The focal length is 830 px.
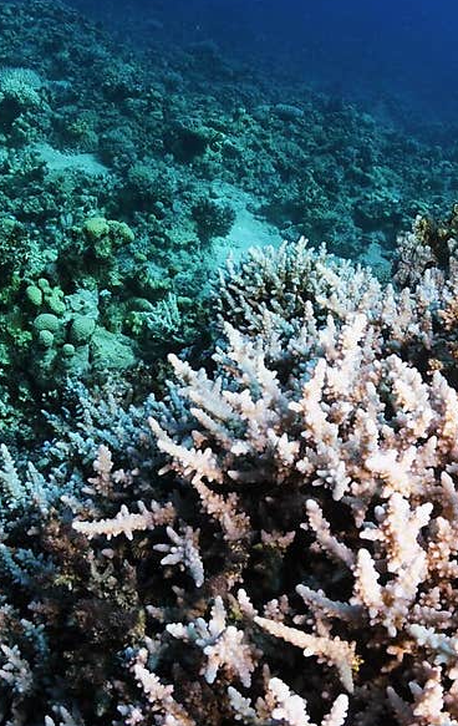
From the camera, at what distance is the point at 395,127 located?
18.8 m

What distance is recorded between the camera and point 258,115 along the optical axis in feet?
45.7

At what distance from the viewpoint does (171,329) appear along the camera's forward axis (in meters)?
5.46

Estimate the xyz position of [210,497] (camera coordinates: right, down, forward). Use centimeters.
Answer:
(-6, 52, 322)

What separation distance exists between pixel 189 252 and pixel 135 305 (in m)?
2.16

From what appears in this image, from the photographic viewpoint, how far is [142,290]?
6047mm

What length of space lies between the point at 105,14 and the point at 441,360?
2288cm

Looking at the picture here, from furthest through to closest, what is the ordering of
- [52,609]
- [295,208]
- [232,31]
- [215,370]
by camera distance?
[232,31] > [295,208] > [215,370] > [52,609]

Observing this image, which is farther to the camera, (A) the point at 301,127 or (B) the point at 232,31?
(B) the point at 232,31

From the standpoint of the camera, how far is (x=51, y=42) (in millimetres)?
15165

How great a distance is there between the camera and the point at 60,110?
11.8 metres

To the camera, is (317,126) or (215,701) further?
(317,126)

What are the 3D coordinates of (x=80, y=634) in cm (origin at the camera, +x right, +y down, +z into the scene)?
(-58, 107, 331)

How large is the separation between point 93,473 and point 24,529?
0.40 m

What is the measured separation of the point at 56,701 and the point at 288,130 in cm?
1161

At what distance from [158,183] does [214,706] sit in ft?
22.2

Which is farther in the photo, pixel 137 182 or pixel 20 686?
pixel 137 182

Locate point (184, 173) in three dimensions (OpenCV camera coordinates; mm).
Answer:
(-533, -2361, 10443)

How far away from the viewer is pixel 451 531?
274cm

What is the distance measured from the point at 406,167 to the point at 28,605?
39.0 ft

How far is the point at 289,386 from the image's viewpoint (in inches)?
149

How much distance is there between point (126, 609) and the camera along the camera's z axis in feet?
10.3

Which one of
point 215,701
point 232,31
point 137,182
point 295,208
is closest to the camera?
point 215,701
